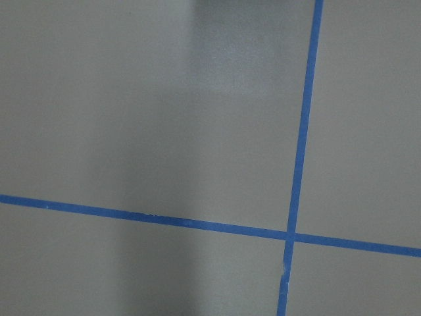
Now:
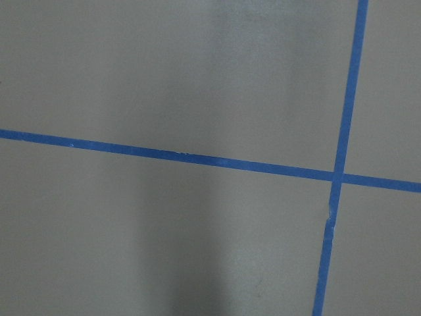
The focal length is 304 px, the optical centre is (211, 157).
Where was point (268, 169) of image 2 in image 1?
[228, 229]
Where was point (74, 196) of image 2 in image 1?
[47, 255]
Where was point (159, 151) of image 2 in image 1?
[130, 212]
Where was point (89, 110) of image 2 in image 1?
[66, 175]
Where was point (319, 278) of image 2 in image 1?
out of view
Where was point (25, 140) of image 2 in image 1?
[3, 202]
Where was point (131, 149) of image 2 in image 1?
[104, 210]
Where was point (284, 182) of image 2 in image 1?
[243, 241]
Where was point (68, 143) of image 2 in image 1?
[44, 205]
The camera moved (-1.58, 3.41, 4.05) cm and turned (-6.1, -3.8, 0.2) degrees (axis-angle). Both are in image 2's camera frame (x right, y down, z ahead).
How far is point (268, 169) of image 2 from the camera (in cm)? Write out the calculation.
Match in image 1: (228, 229)
Lens distortion: small
Without the rotation = (228, 229) rotated by (6.1, 3.8, -0.2) degrees = (248, 196)
Parallax in y = 196 - 169 = 27 px
Pixels from centre = 196 - 157 = 39 px
Depth = (focal length × move down - pixels from centre × move ahead) / parallax = (304 × 3.41 - 39 × 4.05) / 27 = (1036.64 - 157.95) / 27 = 878.69 / 27 = 32.5 cm
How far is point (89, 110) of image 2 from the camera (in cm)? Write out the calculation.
Match in image 1: (66, 175)
Lens distortion: small
Without the rotation = (66, 175) rotated by (6.1, 3.8, -0.2) degrees = (90, 143)
Parallax in y = 143 - 110 = 33 px
Pixels from centre = 143 - 157 = -14 px
Depth = (focal length × move down - pixels from centre × move ahead) / parallax = (304 × 3.41 - (-14) × 4.05) / 33 = (1036.64 - (-56.7)) / 33 = 1093.34 / 33 = 33.1 cm
